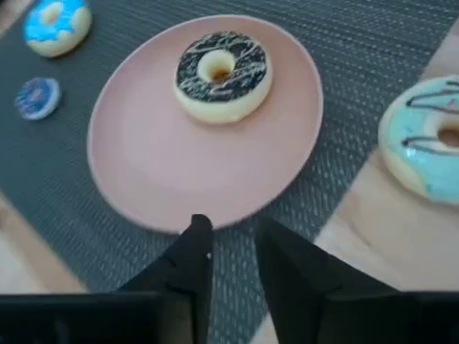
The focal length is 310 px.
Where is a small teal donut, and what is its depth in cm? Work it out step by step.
Location: (457, 104)
Opposite edges: (444, 77), (444, 202)
Apparent size = 202 - 77 = 125 px
Real size ~ 8.2 cm
Distance from the camera = focal length * real size / apparent size = 310 * 8.2 / 125 = 20.3 cm
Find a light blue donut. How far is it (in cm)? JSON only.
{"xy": [41, 32], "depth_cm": 36.3}
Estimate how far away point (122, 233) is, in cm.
26.3
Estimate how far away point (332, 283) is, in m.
0.061
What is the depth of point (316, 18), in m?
0.283
